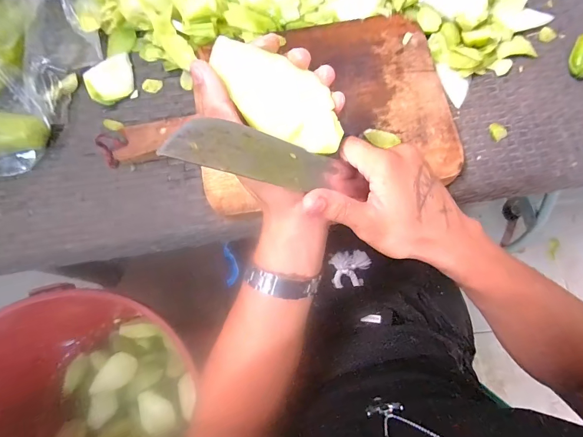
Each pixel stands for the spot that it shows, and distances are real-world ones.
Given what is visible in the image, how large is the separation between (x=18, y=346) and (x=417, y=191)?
30.96 inches

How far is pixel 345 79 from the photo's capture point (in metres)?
0.414

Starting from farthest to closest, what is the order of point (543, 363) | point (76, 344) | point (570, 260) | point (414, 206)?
1. point (570, 260)
2. point (76, 344)
3. point (543, 363)
4. point (414, 206)

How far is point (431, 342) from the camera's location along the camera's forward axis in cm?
40.0

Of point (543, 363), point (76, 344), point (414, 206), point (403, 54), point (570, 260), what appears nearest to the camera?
point (414, 206)

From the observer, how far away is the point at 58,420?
2.368 ft

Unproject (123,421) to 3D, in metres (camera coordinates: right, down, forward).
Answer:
(-0.370, 0.454, 0.753)

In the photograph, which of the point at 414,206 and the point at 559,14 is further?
the point at 559,14

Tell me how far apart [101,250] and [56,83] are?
0.219 metres

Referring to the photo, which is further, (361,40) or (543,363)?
(361,40)

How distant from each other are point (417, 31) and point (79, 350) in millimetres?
888

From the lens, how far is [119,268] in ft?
3.594

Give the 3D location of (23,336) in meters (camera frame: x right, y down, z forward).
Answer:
(-0.509, 0.229, 0.668)

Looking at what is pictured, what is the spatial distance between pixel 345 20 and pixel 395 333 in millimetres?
410

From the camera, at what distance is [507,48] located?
0.436m

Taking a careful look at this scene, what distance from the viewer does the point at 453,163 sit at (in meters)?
0.367

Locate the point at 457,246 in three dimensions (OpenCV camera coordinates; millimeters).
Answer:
(137, 24, 267)

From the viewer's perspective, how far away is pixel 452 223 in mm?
269

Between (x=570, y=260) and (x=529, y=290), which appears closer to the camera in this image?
(x=529, y=290)

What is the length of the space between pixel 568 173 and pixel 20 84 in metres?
0.654

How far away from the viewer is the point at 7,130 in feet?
1.308

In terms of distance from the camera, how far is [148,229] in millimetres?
408

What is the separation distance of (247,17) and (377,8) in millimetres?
169
